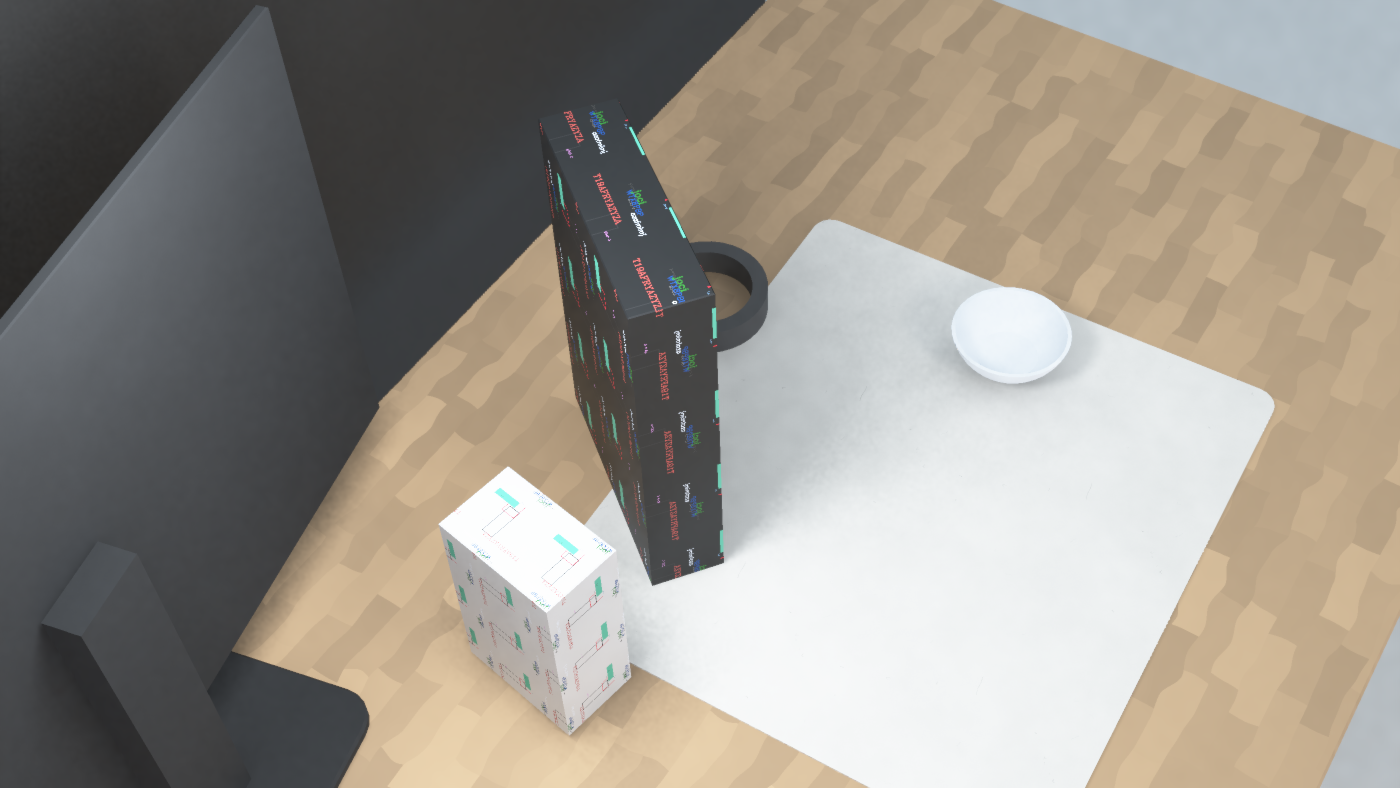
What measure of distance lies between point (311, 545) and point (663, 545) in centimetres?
27.1

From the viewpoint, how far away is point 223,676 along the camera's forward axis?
1.199 m

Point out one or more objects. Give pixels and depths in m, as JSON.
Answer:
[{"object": "box", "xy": [538, 598], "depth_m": 1.054}]

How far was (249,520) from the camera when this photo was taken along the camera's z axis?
1111mm

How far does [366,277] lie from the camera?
4.645 feet

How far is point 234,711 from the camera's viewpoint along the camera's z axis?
3.877ft

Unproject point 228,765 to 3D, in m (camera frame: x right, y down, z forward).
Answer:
(-0.304, 0.239, 1.112)

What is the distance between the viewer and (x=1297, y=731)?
1.161 meters

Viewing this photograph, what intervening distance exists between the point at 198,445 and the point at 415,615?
0.870 ft

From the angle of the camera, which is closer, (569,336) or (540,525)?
(540,525)

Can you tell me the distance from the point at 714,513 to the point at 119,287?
0.454 metres

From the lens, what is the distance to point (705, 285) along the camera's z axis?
3.387 feet

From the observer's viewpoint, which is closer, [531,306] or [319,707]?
[319,707]

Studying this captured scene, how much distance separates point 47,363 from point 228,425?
19.7cm

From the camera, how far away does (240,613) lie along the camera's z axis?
1.132m

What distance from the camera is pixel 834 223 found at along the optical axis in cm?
146.9

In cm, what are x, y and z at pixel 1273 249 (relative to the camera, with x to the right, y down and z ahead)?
(47.8, -12.0, 143.8)
